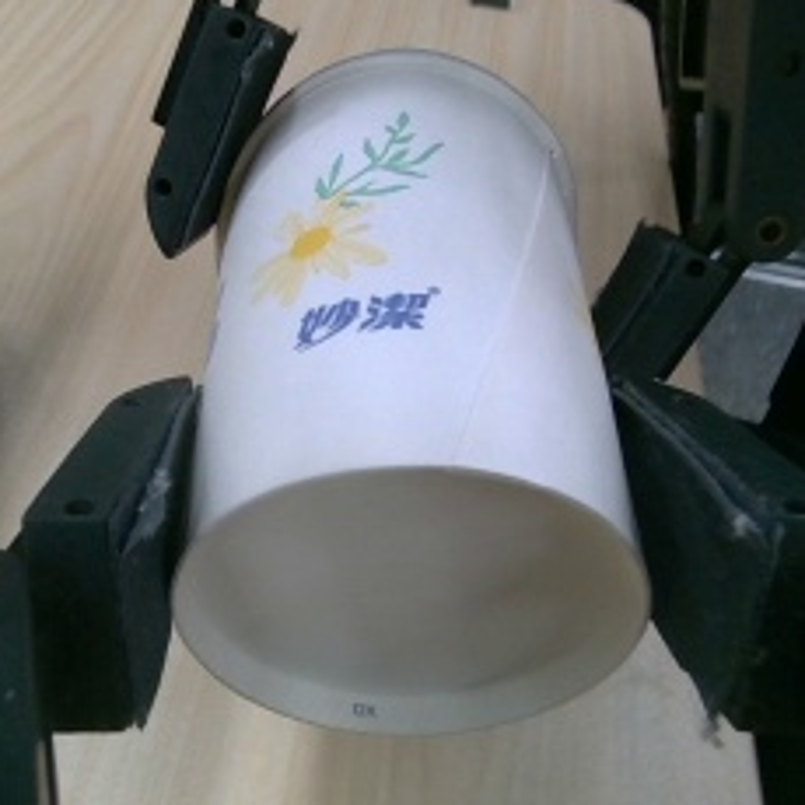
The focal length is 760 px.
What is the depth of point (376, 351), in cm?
7.5
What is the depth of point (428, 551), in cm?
7.5
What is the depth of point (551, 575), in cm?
7.7
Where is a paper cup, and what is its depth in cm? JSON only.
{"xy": [411, 596], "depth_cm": 8.0}
